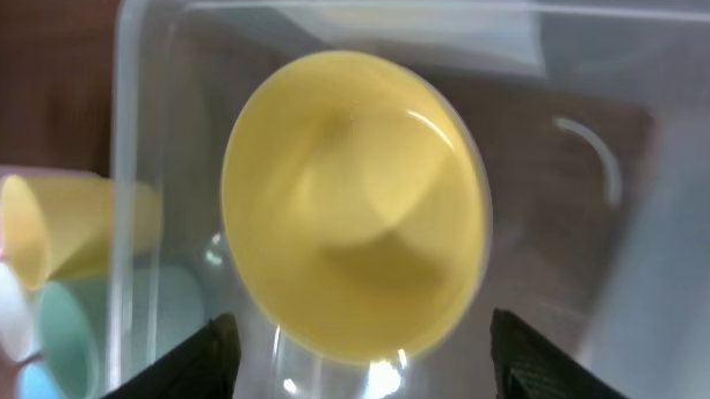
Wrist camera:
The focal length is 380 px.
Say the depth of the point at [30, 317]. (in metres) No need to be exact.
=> Approx. 0.27 metres
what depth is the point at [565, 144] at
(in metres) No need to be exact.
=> Approx. 0.15 metres
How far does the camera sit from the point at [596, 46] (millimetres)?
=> Approx. 144 millimetres
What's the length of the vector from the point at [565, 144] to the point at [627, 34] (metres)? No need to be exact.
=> Approx. 0.04 metres
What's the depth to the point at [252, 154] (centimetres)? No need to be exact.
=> Approx. 18 centimetres
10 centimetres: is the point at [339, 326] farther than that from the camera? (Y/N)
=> Y
